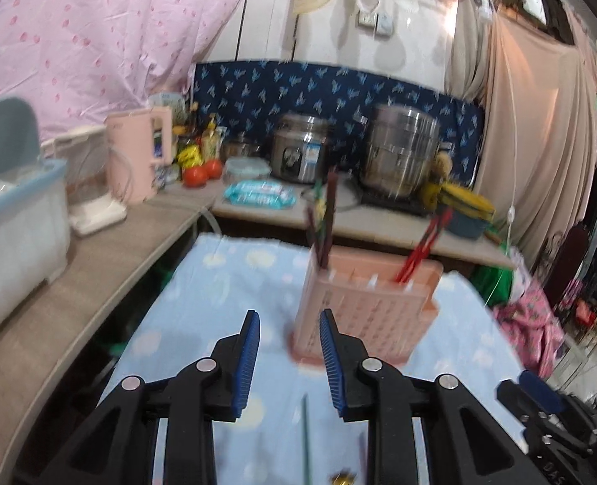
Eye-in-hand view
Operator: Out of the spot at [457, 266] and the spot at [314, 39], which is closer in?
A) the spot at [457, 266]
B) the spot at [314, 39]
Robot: A)
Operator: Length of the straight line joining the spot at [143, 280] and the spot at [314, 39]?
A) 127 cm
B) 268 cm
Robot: A)
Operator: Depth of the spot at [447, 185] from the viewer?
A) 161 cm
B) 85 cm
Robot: B)
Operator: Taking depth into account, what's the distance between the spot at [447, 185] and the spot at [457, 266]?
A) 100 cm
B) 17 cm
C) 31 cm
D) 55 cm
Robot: C)
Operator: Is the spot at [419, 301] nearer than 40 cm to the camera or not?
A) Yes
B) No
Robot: A)
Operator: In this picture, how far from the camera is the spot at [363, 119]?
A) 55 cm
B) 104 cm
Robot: B)
